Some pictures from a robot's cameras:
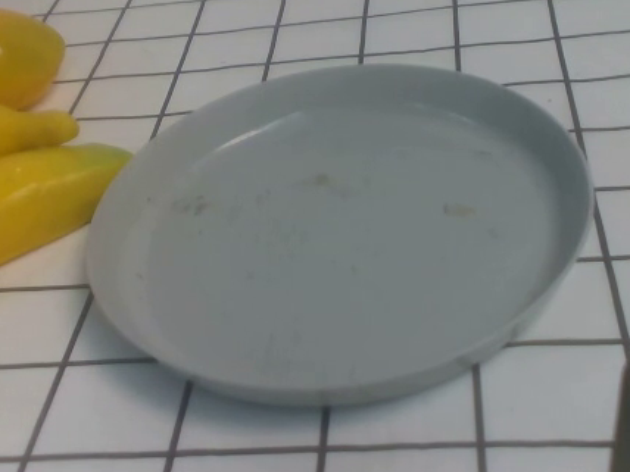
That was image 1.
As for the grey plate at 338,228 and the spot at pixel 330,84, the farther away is the spot at pixel 330,84.
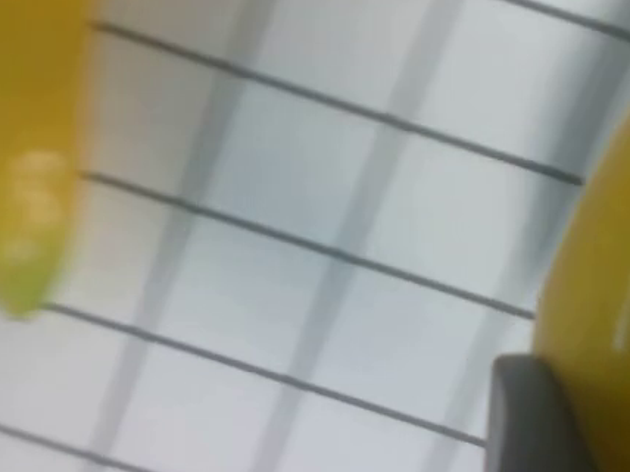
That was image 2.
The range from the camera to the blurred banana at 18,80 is 23.0 centimetres.
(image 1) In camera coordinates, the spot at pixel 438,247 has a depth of 32.5 centimetres.
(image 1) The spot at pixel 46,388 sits 30.4 centimetres from the camera.
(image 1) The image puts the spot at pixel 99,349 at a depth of 31.4 centimetres.
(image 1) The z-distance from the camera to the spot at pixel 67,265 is 35.1 centimetres.
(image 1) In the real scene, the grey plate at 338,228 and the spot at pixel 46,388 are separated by 12.0 centimetres, point to point.
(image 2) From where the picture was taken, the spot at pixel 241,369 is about 25.7 centimetres away.
